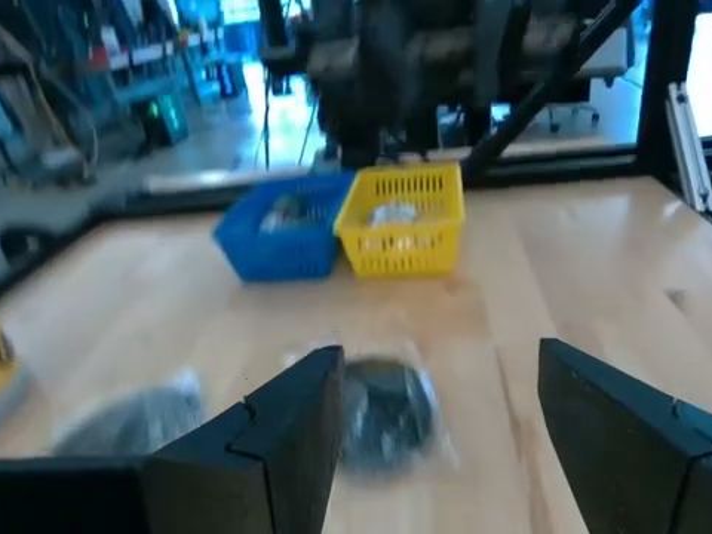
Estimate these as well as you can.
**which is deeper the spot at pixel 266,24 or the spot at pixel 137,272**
the spot at pixel 266,24

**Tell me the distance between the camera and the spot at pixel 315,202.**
22.2 inches

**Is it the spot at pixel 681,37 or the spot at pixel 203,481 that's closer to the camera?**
the spot at pixel 203,481

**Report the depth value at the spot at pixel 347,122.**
23.7 inches

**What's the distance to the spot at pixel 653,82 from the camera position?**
20.9 inches

